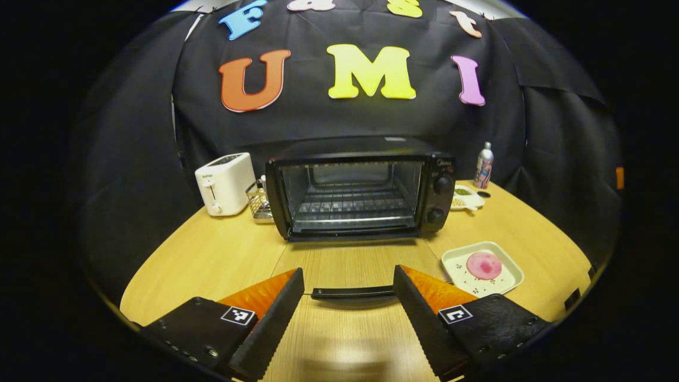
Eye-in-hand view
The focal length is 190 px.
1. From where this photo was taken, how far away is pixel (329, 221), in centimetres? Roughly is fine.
Depth: 36cm.
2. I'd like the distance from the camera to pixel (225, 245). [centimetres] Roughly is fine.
The camera is 34cm from pixel (225, 245).
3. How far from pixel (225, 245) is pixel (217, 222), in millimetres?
roughly 125mm
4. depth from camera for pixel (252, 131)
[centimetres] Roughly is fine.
Estimated at 62cm.
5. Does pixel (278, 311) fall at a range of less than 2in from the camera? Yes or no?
no
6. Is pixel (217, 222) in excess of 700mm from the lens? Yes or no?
no
